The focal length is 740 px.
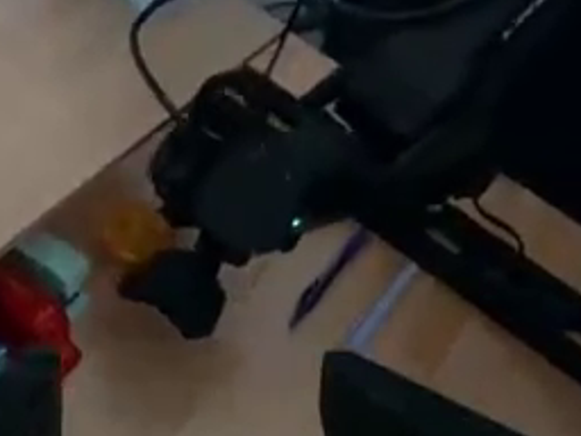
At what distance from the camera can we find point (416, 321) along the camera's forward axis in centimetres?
69.2

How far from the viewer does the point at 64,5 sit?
1.863 feet

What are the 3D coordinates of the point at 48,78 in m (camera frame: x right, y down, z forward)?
(-0.174, -0.102, 0.514)

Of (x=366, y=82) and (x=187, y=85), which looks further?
(x=187, y=85)

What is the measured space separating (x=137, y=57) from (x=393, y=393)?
498 mm

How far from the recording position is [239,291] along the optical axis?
2.105 ft

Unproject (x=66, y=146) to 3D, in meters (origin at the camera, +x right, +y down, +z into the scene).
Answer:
(-0.150, -0.049, 0.481)

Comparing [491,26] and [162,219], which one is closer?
[491,26]

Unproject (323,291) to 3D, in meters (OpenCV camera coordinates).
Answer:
(0.026, 0.066, 0.673)

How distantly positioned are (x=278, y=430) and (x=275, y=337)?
0.08 meters

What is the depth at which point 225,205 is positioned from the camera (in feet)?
1.49

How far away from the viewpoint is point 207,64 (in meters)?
0.58

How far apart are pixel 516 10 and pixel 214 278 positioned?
0.25 m

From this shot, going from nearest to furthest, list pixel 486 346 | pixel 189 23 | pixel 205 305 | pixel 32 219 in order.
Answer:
pixel 32 219, pixel 205 305, pixel 189 23, pixel 486 346

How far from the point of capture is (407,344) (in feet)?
2.20

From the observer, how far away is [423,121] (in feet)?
1.54

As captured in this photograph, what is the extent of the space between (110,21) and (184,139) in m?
0.14

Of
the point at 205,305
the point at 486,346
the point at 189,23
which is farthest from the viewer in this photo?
the point at 486,346

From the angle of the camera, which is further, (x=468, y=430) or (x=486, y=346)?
(x=486, y=346)

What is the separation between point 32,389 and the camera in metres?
0.08

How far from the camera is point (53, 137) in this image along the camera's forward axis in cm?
48.3

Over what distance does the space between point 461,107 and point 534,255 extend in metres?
0.36

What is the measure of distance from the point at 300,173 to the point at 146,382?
8.86 inches
